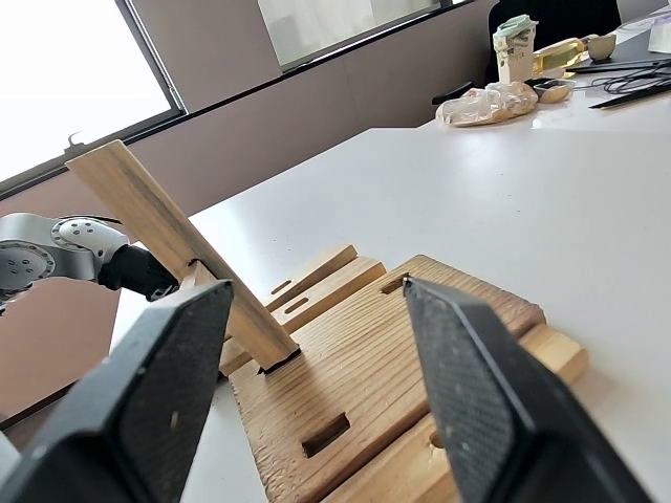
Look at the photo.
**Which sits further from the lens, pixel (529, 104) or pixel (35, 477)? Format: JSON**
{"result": "pixel (529, 104)"}

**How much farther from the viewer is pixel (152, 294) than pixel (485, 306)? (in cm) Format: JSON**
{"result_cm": 29.7}

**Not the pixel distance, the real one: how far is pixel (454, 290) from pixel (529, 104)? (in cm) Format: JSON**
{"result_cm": 71.1}

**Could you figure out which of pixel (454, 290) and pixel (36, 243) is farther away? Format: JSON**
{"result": "pixel (36, 243)"}

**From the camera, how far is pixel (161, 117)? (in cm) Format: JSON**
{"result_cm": 125.3}

